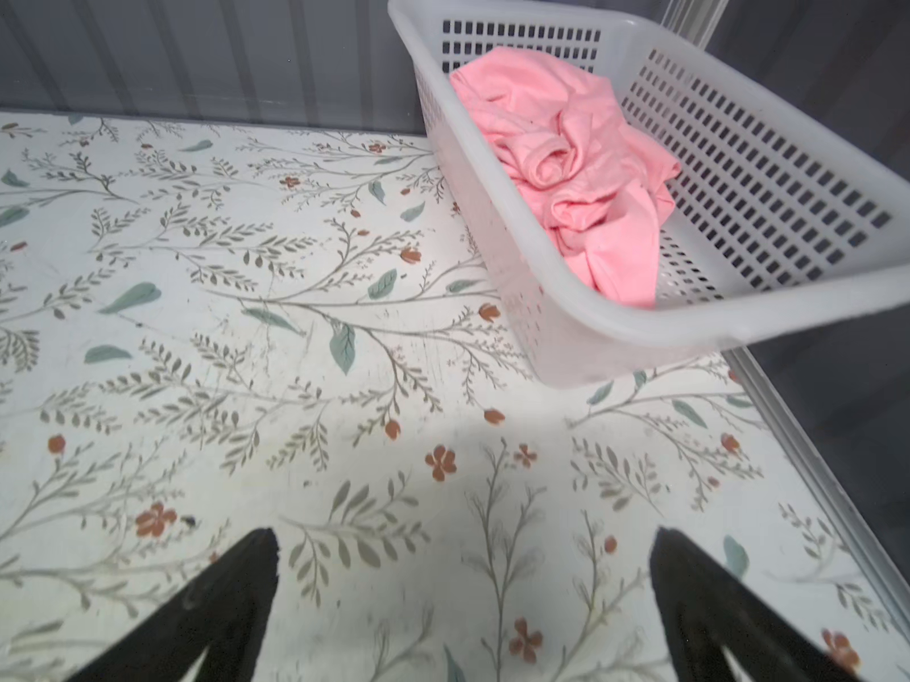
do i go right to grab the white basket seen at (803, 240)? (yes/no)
Yes
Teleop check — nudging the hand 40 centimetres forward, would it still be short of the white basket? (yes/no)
No
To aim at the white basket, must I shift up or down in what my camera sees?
Up
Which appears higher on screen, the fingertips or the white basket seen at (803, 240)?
The white basket seen at (803, 240)
